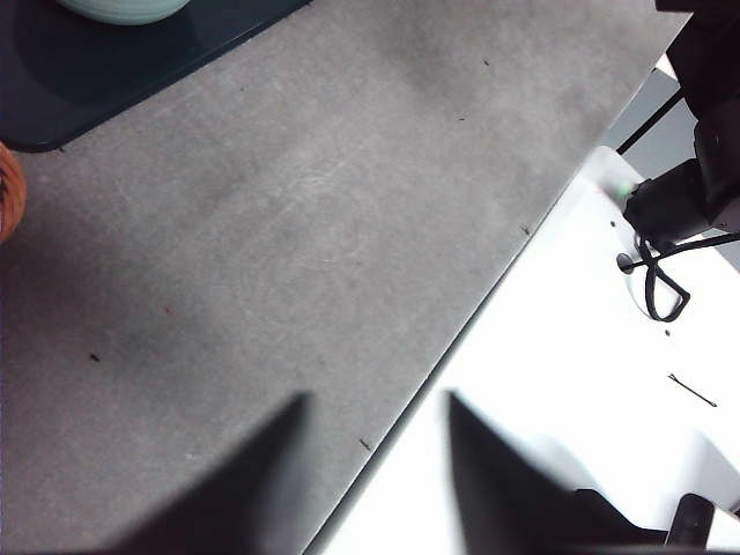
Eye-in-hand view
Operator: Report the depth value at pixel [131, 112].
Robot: From where the picture was taken, pixel [131, 112] is about 323 mm away.
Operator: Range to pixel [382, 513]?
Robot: Pixel [382, 513] sits 311 mm from the camera.
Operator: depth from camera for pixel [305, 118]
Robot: Pixel [305, 118] is at a depth of 374 mm.
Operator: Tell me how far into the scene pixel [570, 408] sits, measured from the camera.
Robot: Pixel [570, 408] has a depth from the camera of 390 mm.
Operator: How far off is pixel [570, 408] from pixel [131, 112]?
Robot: The actual distance between pixel [131, 112] and pixel [570, 408] is close to 360 mm.
